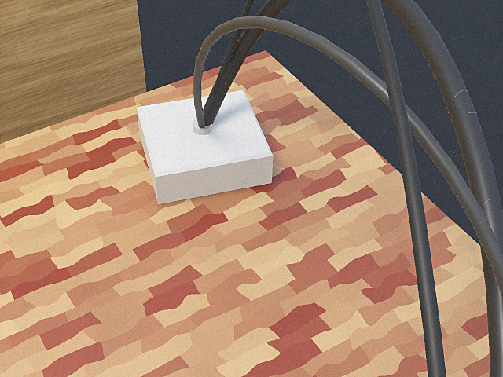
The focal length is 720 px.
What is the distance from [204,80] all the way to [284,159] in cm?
11.0

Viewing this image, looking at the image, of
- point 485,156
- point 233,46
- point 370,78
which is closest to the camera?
point 370,78

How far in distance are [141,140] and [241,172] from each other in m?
0.09

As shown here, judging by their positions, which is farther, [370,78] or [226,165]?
[226,165]

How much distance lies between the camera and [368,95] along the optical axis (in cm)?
196.1

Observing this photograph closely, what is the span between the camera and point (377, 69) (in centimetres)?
204.5

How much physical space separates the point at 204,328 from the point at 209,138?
0.444 ft

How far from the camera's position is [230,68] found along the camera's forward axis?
1.548ft

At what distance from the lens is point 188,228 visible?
472 mm

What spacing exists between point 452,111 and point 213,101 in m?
0.22

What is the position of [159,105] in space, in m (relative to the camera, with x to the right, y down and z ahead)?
(-0.066, -0.059, 0.514)

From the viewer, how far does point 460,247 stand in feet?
1.53

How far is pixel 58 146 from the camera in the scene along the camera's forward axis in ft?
1.72

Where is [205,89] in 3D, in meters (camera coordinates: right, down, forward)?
(-0.037, -0.078, 0.576)

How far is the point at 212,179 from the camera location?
18.97 inches

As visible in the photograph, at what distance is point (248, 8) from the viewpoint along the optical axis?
0.44m

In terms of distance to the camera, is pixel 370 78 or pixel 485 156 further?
pixel 485 156

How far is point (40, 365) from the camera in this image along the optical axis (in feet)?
1.31

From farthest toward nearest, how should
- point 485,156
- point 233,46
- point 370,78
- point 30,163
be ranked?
point 30,163
point 233,46
point 485,156
point 370,78

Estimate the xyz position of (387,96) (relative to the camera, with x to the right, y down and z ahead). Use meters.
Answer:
(0.044, -0.030, 0.238)

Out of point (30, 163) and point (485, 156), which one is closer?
point (485, 156)

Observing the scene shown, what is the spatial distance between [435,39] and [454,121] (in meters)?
0.04

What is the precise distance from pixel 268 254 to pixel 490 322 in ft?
0.71
